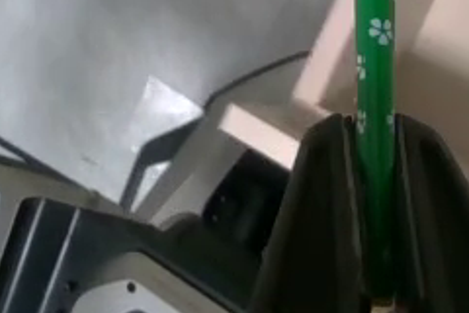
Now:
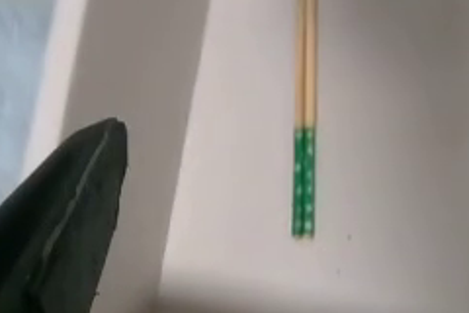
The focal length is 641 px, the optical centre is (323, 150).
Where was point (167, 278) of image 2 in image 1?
[423, 39]
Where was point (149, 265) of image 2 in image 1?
[411, 24]
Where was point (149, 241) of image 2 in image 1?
[418, 4]
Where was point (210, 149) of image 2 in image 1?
out of view
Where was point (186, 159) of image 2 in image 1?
out of view
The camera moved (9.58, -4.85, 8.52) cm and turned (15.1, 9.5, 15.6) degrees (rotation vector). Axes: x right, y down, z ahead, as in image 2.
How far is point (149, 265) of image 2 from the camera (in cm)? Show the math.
Same point in image 1: (411, 24)
Lens distortion: small
With the camera's turn undone = (411, 24) rotated by (-15.1, -9.5, -15.6) degrees = (291, 189)
Shift in x = 291 - 149 = 142 px
Pixels from centre = 291 - 323 = -32 px
Depth = (focal length * move right - pixels from centre * move ahead) / shift = (641 * 9.58 - (-32) * 8.52) / 142 = (6140.78 - (-272.64)) / 142 = 6413.42 / 142 = 45.2 cm
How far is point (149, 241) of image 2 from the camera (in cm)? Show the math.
Same point in image 1: (418, 4)
Lens distortion: small
With the camera's turn undone = (418, 4) rotated by (-15.1, -9.5, -15.6) degrees = (292, 169)
Shift in x = 292 - 149 = 143 px
Pixels from centre = 292 - 323 = -31 px
Depth = (focal length * move right - pixels from centre * move ahead) / shift = (641 * 9.58 - (-31) * 8.52) / 143 = (6140.78 - (-264.12)) / 143 = 6404.9 / 143 = 44.8 cm
